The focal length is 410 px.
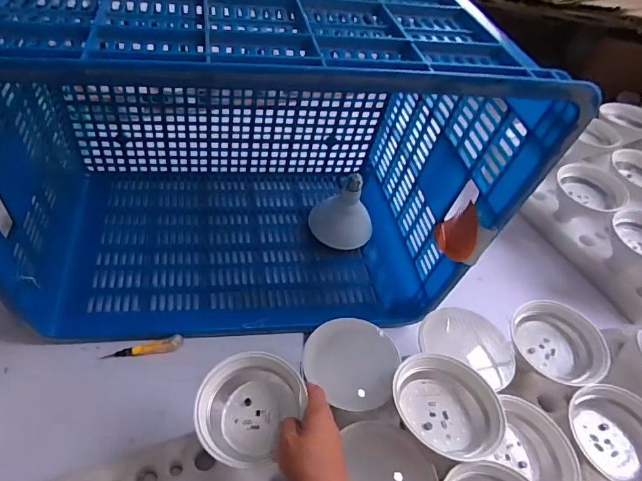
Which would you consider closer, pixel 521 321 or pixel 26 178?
pixel 26 178

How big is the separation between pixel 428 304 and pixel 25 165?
59.2 cm

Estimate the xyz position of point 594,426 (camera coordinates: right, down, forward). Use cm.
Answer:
(32.5, 22.8, 55.1)

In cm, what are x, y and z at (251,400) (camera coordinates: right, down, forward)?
(-7.9, 17.7, 43.9)

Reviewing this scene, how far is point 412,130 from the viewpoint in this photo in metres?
0.687

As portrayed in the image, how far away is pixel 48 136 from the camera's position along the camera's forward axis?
1.826 ft

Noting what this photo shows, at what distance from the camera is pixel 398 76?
0.337 m

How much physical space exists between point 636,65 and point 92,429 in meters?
1.509

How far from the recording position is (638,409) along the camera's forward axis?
0.543m

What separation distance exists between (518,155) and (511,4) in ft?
2.818

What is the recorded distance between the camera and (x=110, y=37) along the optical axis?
323mm

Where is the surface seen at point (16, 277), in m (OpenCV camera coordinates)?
(-0.369, 0.045, 0.443)

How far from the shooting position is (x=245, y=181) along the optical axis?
795 millimetres

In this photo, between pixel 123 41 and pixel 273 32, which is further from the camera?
pixel 273 32

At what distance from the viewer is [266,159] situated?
31.08 inches

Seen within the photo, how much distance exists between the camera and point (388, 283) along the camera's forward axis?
27.83 inches

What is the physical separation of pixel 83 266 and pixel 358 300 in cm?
44.4

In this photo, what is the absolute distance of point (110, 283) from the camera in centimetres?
59.2

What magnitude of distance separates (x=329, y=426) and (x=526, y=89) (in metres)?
0.331

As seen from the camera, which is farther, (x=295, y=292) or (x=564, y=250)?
(x=564, y=250)

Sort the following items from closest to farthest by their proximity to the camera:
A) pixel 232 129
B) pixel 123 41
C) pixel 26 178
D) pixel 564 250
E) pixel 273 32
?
pixel 123 41
pixel 273 32
pixel 26 178
pixel 232 129
pixel 564 250

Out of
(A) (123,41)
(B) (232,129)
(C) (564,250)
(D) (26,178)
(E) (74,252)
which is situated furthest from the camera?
(C) (564,250)

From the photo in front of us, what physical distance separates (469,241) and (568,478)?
276 mm
